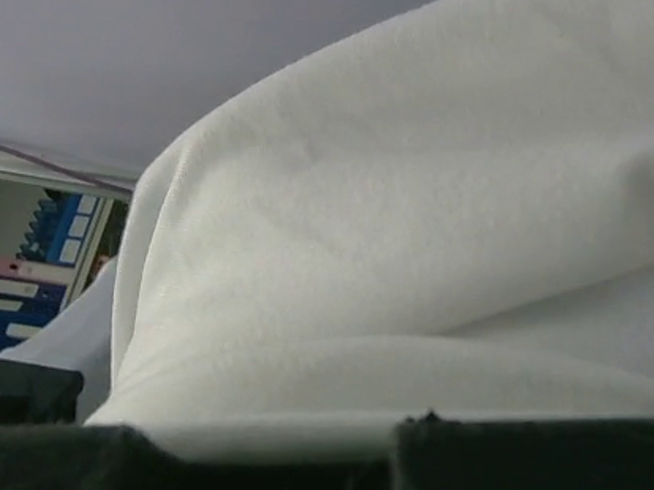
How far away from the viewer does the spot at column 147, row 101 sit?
27.1 inches
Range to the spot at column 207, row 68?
24.9 inches
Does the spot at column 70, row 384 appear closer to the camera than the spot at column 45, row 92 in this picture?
yes
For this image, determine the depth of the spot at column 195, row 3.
22.2 inches
